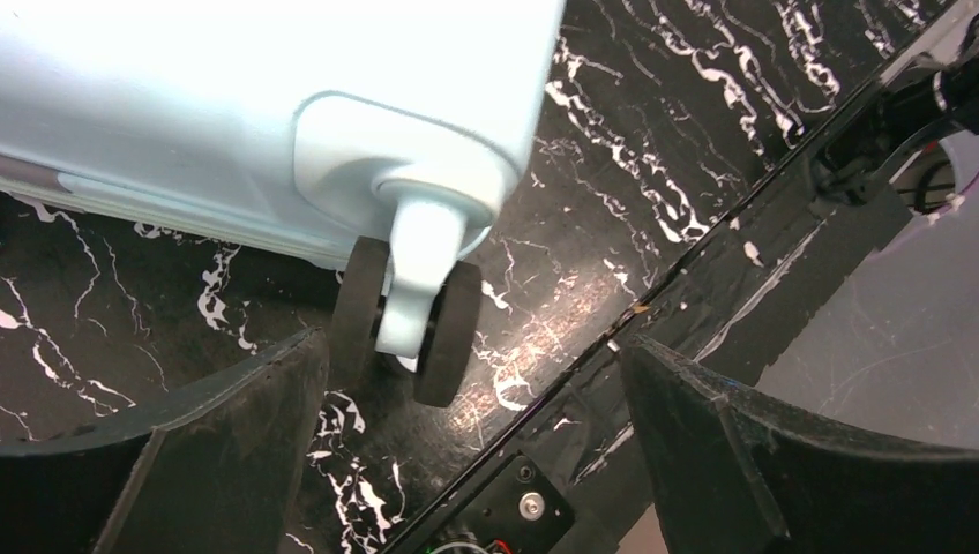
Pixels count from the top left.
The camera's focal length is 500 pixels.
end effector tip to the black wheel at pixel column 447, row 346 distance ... 19 millimeters
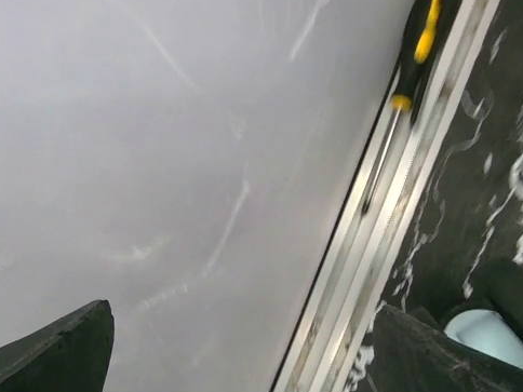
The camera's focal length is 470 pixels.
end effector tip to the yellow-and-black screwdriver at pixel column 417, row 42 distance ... 343 millimeters
